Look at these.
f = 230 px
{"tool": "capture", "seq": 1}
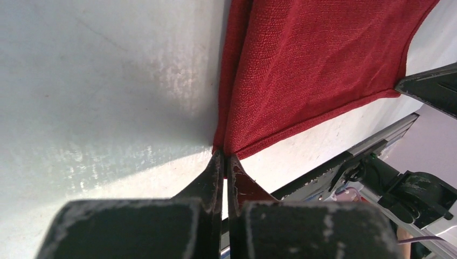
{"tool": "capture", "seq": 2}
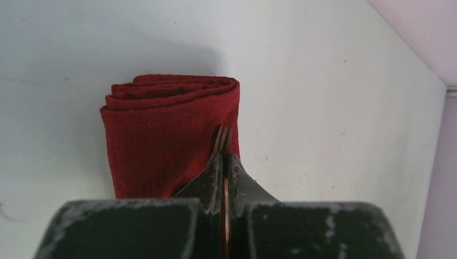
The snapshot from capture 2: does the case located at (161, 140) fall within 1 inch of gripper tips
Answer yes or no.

No.

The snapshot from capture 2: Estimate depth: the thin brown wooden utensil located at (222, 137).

5.6 inches.

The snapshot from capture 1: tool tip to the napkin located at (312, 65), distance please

3.5 inches.

